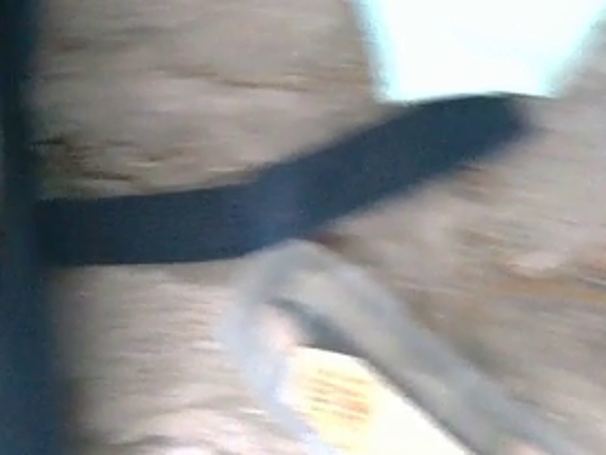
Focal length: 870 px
Let me know whether point x=547, y=238 is farther from the camera than 42 centimeters. True or false?
Answer:
false
Give me the direct distance from point x=567, y=183 to point x=422, y=433. (Unit: centimetres)
Answer:
7.7
Based on this photo, what's the distance between point x=331, y=165 and point x=402, y=342? (Unit: centimetres)
Answer:
5.8
Say the depth of point x=422, y=433. (Unit: centimetres)
Answer:
22.7
How far does point x=5, y=373 lie from the point of view of this shot? (Unit: centimetres)
Answer:
24.1
